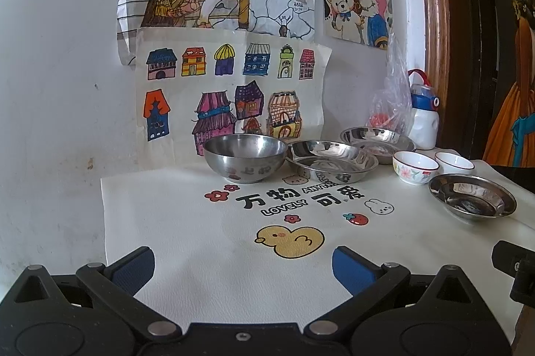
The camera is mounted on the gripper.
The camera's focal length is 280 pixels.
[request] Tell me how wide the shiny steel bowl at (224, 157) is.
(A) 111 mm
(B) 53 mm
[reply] A
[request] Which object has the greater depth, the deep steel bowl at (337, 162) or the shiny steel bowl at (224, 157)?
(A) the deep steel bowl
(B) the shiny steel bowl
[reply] A
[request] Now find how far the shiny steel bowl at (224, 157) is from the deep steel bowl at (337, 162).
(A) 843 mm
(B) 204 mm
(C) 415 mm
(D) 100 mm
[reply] B
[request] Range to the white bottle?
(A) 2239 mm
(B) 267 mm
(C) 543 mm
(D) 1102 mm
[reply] C
